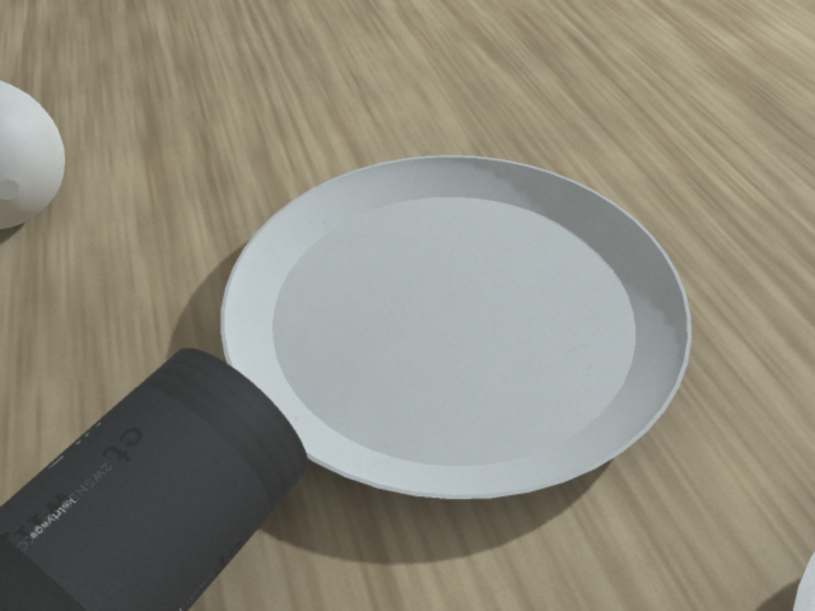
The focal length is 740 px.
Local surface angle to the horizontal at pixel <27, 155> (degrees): 75°
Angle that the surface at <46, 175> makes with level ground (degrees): 83°
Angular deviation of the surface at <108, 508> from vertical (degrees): 72°
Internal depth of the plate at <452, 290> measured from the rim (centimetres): 1 centimetre
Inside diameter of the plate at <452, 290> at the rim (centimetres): 15 centimetres
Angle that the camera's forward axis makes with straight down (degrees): 43°
